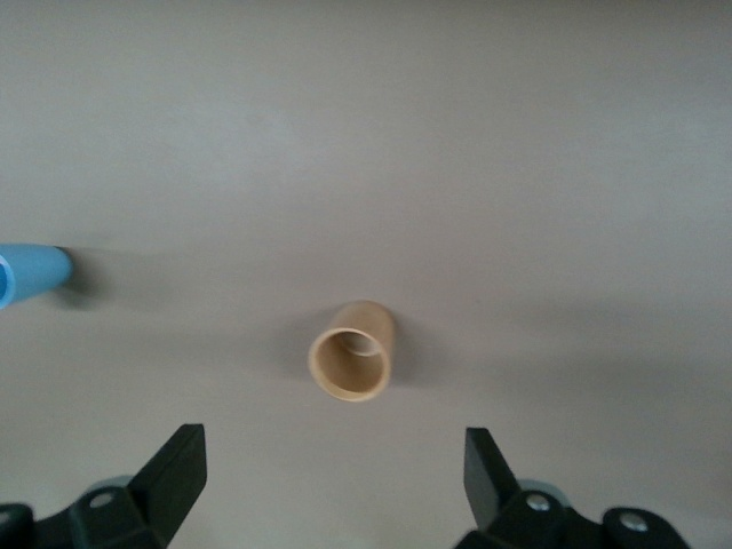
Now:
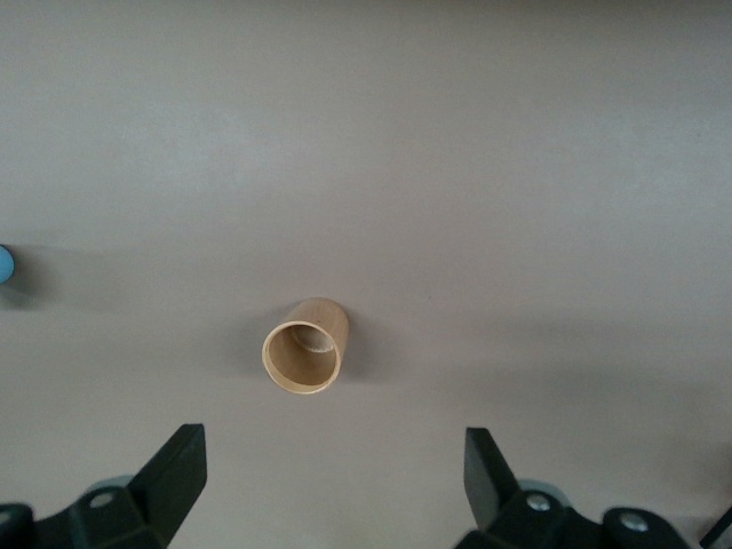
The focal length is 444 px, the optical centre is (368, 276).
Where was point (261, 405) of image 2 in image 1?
[306, 407]
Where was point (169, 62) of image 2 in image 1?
[215, 63]
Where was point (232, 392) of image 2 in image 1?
[278, 394]
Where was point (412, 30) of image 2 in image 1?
[463, 21]
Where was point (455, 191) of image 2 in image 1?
[508, 190]
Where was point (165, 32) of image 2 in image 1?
[210, 33]
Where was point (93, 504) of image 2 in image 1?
on the gripper
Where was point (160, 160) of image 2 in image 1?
[206, 163]
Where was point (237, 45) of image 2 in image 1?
[282, 43]
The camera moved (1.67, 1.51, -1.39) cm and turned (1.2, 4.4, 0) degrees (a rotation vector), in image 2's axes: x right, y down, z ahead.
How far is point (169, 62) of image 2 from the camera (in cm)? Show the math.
Match in image 1: (215, 63)
Lens distortion: small
With the camera's turn undone = (215, 63) rotated by (-1.2, -4.4, 0) degrees = (177, 68)
Shift in x = 177 - 169 = 8 px, too small to triangulate
Estimated depth: about 54.2 cm
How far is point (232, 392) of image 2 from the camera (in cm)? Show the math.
Match in image 1: (278, 394)
Lens distortion: small
With the camera's turn undone = (278, 394) rotated by (-1.2, -4.4, 0) degrees = (241, 406)
Shift in y = 406 - 392 = 14 px
Pixels from centre = 406 - 276 = 130 px
Depth = (focal length * move down - pixels from centre * move ahead) / shift = (444 * 1.51 - 130 * (-1.39)) / 14 = (670.44 - (-180.7)) / 14 = 851.14 / 14 = 60.8 cm
